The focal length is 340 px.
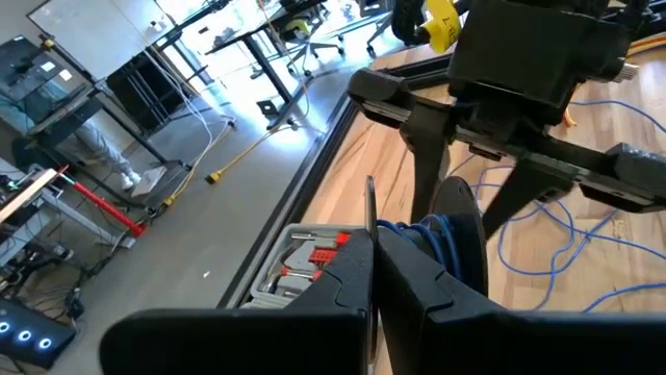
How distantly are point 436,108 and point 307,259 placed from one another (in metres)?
0.313

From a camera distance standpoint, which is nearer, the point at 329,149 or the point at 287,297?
the point at 287,297

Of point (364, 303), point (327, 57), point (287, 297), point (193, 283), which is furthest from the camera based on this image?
point (327, 57)

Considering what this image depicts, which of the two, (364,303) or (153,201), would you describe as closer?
(364,303)

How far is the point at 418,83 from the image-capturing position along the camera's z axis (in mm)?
682

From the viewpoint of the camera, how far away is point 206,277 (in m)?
1.992

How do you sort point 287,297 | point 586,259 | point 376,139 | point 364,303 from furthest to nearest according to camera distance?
point 376,139 > point 287,297 > point 586,259 > point 364,303

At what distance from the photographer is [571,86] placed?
14.0 cm

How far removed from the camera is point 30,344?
1.995 m

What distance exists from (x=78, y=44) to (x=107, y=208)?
71.86 inches

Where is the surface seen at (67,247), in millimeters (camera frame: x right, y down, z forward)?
(-2347, 493, 2906)

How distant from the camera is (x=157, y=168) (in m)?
3.393

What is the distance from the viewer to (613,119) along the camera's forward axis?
1.341 feet

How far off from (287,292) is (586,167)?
0.359 metres

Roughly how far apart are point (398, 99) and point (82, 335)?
277.5 centimetres

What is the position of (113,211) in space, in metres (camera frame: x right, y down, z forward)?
(-1.854, 0.176, 2.786)

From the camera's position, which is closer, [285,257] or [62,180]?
[285,257]

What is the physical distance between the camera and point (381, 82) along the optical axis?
0.211 m

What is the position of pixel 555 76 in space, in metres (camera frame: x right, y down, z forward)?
(0.088, -0.046, 0.134)

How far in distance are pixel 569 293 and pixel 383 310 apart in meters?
0.296

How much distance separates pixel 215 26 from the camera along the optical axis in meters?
2.497

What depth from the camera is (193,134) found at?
12.890 ft

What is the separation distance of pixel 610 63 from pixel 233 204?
249.2cm
